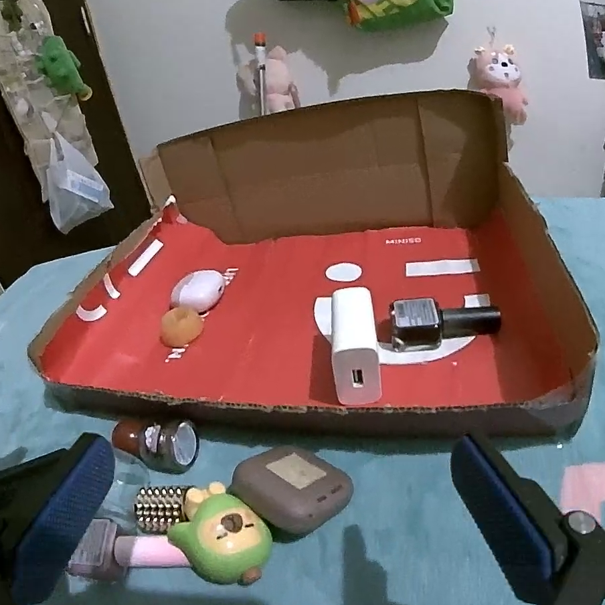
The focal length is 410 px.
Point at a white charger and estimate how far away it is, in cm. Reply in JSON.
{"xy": [352, 345], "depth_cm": 21.4}
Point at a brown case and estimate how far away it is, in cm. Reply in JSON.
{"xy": [292, 484], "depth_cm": 17.5}
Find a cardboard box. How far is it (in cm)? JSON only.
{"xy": [557, 282], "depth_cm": 19.0}
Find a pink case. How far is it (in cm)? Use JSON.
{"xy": [201, 288], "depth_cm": 35.6}
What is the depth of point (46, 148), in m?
1.075
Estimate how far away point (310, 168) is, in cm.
39.1
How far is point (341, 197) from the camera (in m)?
0.401
